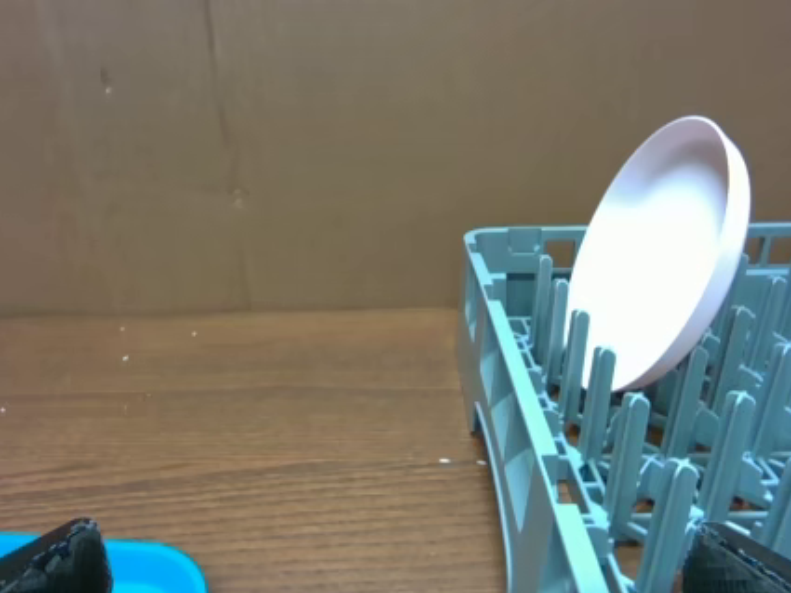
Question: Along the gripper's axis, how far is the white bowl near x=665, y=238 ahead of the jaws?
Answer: Still 13.1 in.

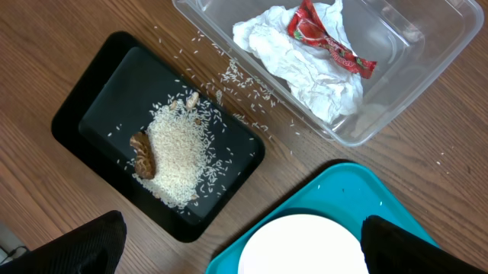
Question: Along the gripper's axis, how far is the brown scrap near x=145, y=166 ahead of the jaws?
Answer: Still 9.1 in.

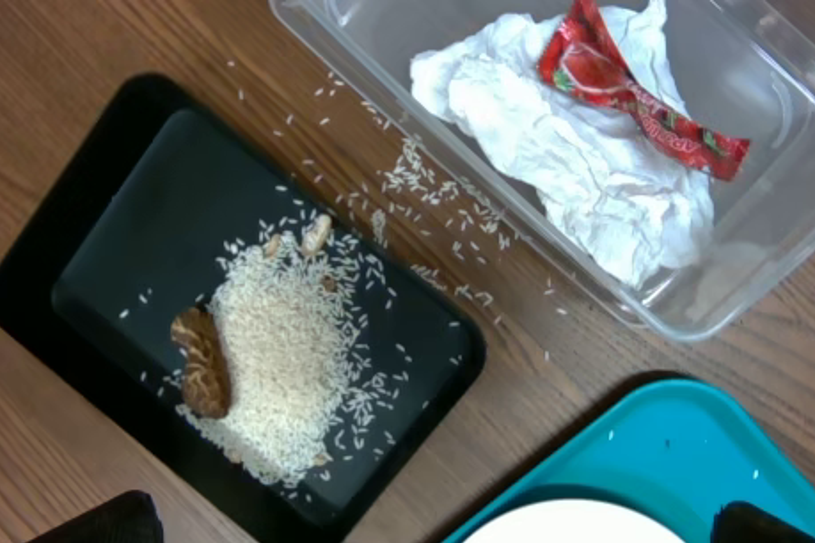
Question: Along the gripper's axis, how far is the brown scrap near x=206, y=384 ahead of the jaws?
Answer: Still 9.1 in.

